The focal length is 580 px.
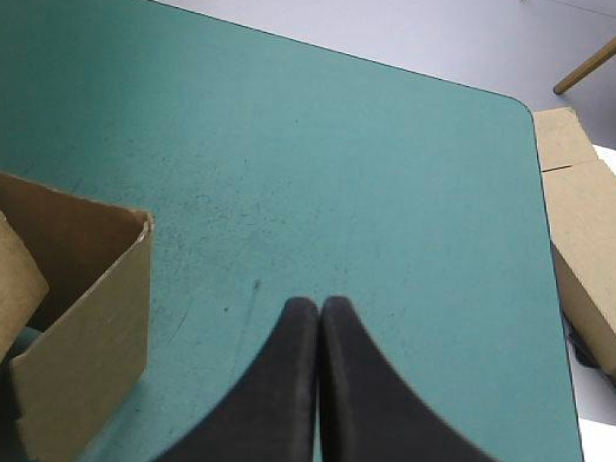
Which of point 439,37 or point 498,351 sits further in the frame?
point 439,37

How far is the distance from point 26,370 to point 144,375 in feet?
0.599

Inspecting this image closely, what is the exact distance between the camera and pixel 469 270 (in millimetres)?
615

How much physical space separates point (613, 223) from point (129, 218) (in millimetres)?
750

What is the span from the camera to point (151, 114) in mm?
624

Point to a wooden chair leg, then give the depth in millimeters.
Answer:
[605, 54], 2092 millimeters

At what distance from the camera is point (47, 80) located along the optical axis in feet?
2.014

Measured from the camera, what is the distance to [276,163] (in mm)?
630

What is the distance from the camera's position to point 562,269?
81.3 centimetres

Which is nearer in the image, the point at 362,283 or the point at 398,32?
the point at 362,283

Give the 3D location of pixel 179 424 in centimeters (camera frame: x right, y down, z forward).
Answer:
(-10.0, 15.1, 47.3)

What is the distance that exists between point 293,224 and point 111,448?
0.839ft

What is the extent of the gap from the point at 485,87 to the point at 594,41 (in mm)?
734

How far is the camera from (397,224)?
62.5 cm

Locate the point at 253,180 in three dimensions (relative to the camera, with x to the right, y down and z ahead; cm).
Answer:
(-5.8, -5.3, 61.0)

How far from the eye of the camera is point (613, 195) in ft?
2.928

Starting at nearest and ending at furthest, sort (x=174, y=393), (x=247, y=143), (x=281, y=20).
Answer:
(x=174, y=393), (x=247, y=143), (x=281, y=20)

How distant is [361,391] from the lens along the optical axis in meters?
0.085
